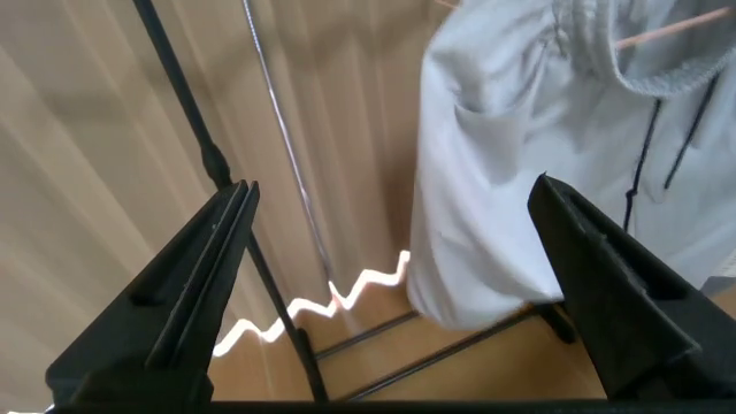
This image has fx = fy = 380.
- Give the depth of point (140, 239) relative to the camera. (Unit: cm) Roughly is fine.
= 84
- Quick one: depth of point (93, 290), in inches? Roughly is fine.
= 35
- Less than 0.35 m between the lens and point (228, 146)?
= nope
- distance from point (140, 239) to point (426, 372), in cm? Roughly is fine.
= 84
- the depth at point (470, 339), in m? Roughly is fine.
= 1.14
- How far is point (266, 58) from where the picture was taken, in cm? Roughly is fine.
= 69
